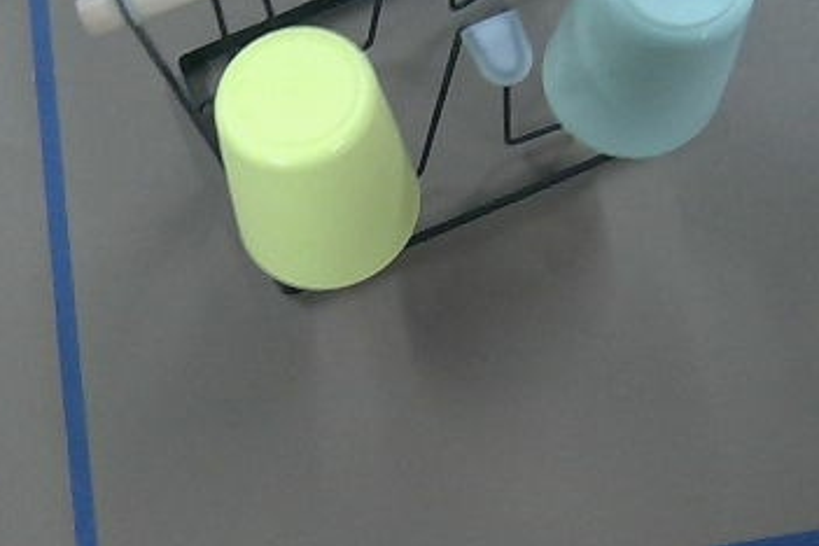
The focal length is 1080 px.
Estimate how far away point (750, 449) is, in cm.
50.7
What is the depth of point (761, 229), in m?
0.526
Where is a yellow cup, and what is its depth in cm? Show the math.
Position in the image: (325, 194)
Edge pixels: (270, 33), (353, 283)
Span in pixels = √((353 − 270)² + (283 − 33)²) = 263 px
True span ≈ 10.4 cm
Depth = focal length × true span ÷ span in pixels = 1080 × 10.4 ÷ 263 = 42.7 cm
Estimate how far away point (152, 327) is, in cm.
52.9
